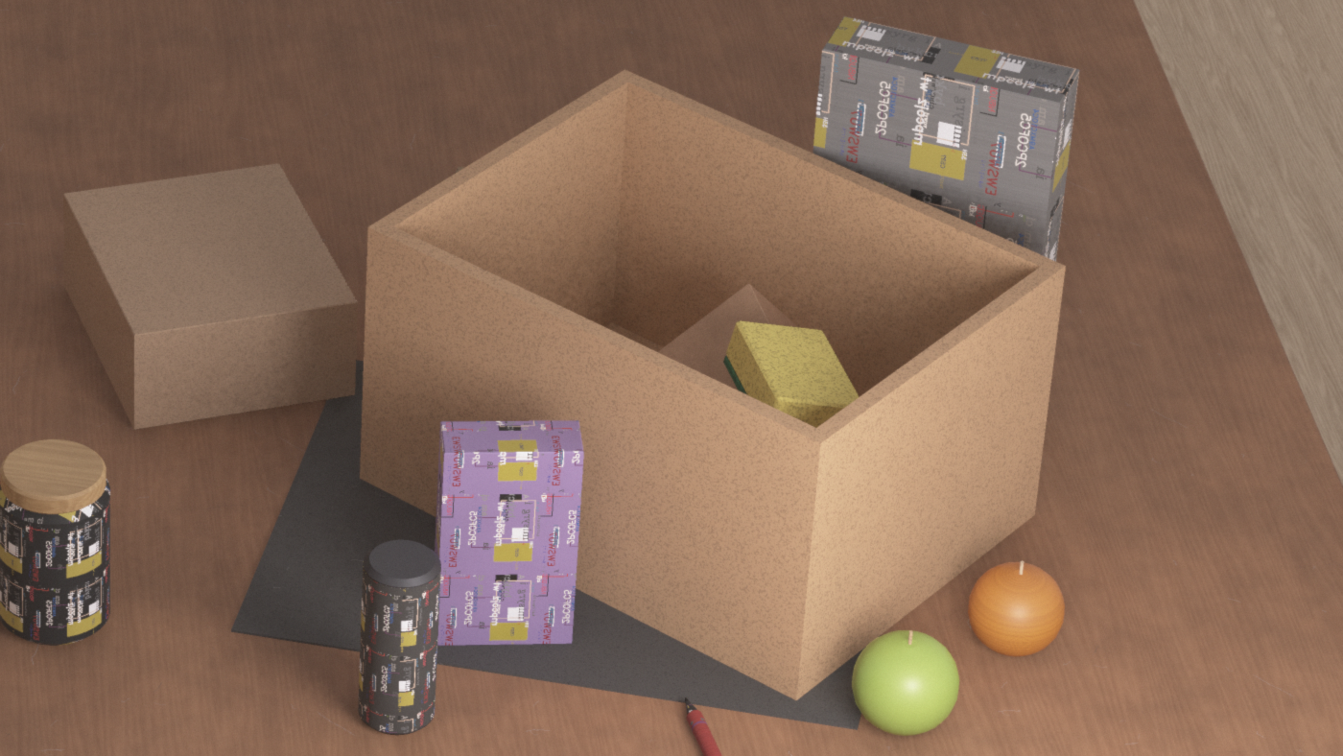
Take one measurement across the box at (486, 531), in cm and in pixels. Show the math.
True span ≈ 9.9 cm
Endpoints: (435, 529), (577, 535)
Span in the image = √((577 − 435)² + (535 − 529)²) = 142 px
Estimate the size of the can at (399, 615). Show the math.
True span ≈ 14.0 cm
Endpoints: (395, 734), (403, 541)
Span in the image = √((403 − 395)² + (734 − 541)²) = 193 px
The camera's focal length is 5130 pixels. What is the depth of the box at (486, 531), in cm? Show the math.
Distance = focal length × true span / span in the image = 5130 × 9.9 / 142 = 357.7 cm
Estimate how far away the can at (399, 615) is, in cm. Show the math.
Distance = focal length × true span / span in the image = 5130 × 14.0 / 193 = 372.1 cm
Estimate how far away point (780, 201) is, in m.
3.81
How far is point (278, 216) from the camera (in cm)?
391.8
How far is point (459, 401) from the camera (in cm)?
368.2
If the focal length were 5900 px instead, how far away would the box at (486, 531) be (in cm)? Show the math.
Distance = focal length × true span / span in the image = 5900 × 9.9 / 142 = 411.3 cm
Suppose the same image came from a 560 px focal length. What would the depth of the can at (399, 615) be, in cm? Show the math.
Distance = focal length × true span / span in the image = 560 × 14.0 / 193 = 40.6 cm
